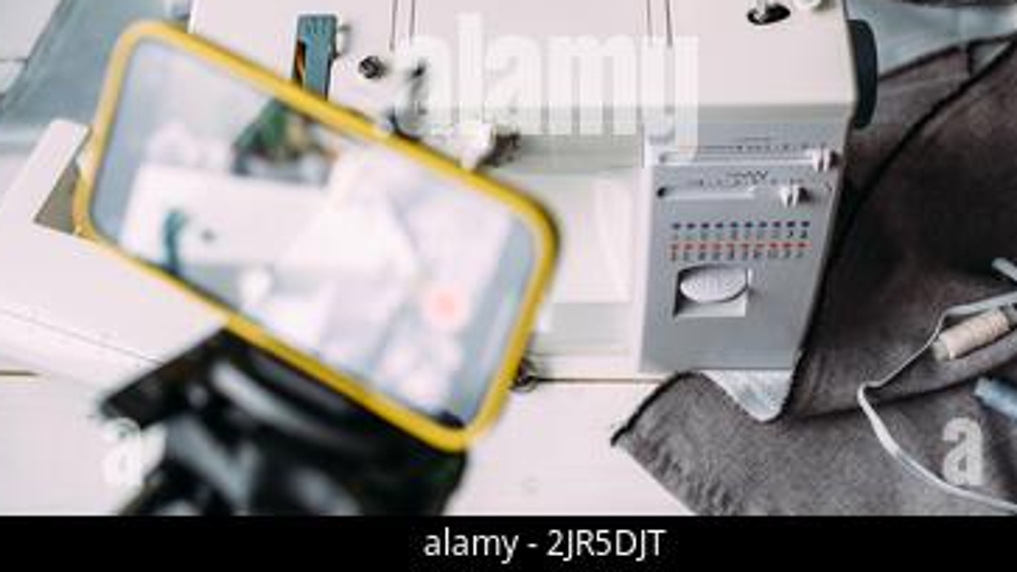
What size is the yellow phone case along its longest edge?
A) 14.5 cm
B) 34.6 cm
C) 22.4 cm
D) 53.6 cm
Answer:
A
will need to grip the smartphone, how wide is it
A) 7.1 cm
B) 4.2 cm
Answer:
A
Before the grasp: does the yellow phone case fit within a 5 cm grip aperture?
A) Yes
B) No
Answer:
B
